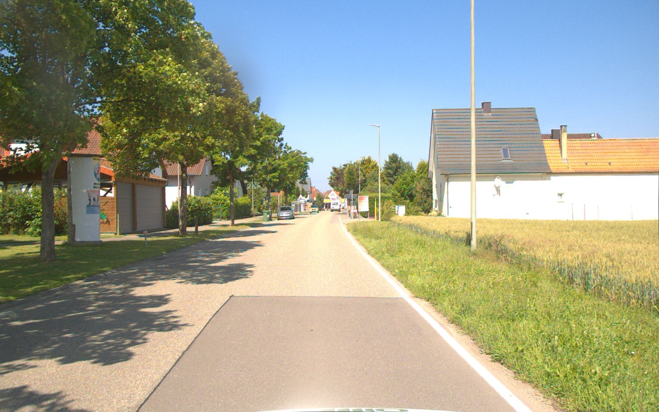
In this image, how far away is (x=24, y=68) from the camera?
52.1 feet

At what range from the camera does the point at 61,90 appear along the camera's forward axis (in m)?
13.8

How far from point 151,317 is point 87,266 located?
7620 mm

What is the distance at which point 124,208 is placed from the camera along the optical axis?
99.6ft

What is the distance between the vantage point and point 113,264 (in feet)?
48.0

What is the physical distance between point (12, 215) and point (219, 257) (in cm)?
1580

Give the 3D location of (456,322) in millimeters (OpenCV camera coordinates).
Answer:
(1587, 1488, 7212)

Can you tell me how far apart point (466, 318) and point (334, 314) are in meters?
1.84

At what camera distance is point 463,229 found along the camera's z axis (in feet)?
70.1

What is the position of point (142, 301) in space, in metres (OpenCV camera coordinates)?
(-3.08, 1.51, 8.86)

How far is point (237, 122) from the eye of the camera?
86.2 feet

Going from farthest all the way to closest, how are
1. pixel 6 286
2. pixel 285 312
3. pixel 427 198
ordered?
pixel 427 198 → pixel 6 286 → pixel 285 312

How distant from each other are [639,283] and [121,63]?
14013mm

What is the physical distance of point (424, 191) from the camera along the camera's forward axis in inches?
2315

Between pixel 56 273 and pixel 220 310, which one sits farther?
pixel 56 273

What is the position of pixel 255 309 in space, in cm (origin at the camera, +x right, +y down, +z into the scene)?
(-116, 148, 807)

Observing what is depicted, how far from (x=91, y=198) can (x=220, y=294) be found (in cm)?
1353

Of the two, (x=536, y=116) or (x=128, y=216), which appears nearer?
(x=128, y=216)

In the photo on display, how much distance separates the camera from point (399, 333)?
22.2 feet

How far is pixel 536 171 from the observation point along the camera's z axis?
47.4 meters

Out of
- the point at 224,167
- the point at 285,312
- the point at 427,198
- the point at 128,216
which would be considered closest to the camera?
the point at 285,312

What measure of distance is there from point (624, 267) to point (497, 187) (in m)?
40.0
